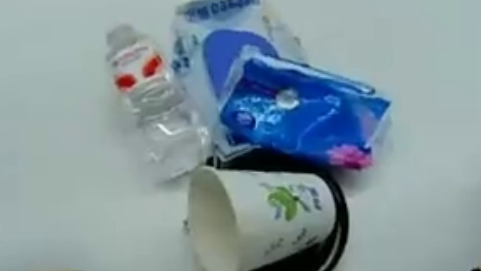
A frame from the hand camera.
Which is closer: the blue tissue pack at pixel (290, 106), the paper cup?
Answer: paper cup
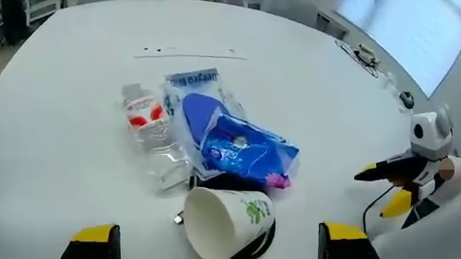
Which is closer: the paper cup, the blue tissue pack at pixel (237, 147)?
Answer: paper cup
